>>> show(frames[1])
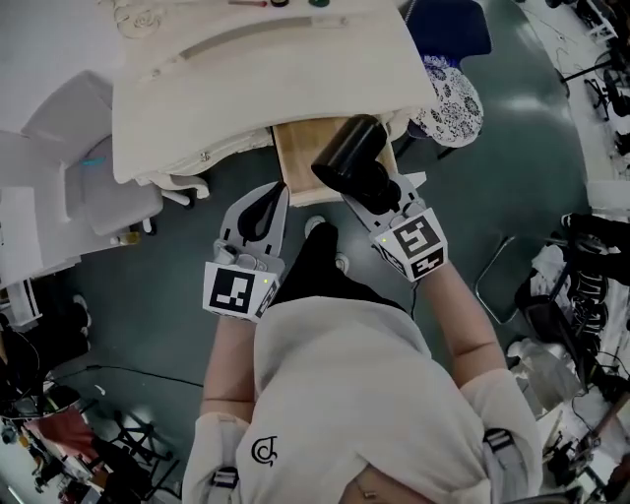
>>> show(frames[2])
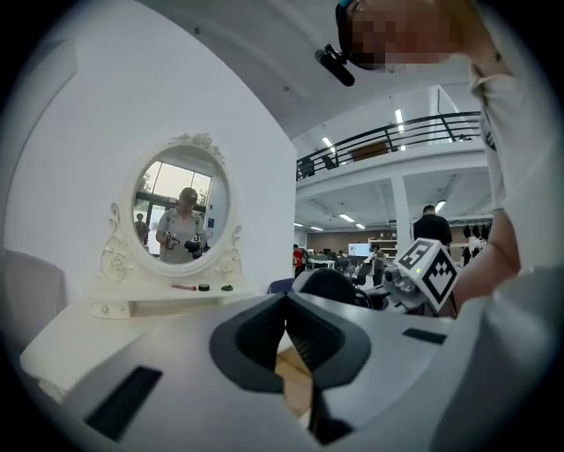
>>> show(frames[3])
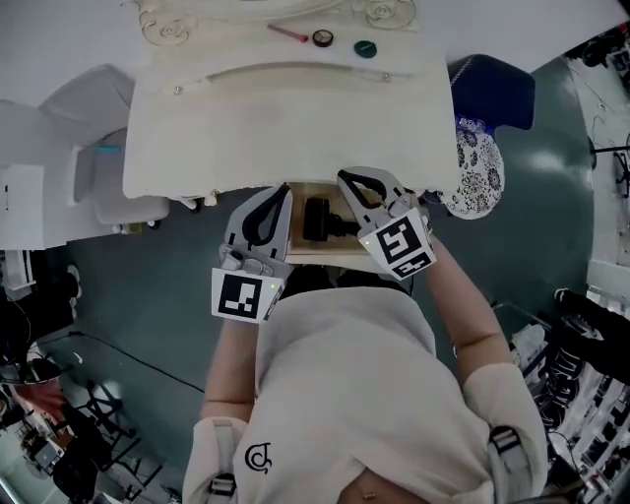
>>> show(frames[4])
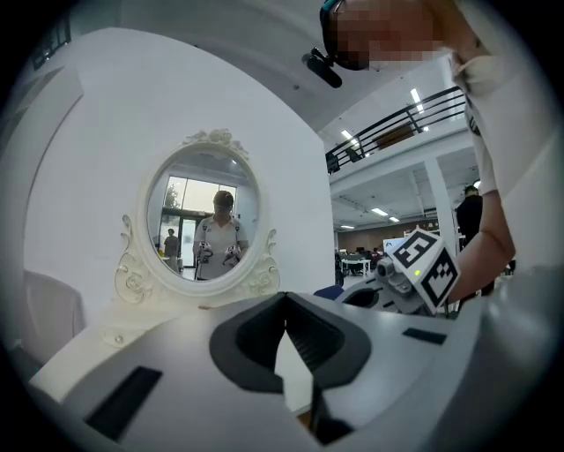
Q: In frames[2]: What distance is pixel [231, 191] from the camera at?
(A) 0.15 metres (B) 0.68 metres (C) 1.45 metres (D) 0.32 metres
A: B
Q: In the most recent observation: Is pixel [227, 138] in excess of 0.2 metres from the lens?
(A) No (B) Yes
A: B
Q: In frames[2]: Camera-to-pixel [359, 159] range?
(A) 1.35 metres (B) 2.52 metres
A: B
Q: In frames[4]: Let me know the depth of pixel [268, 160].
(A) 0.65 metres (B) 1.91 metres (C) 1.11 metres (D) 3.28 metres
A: A
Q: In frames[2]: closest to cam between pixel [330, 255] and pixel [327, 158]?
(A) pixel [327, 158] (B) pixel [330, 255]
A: A
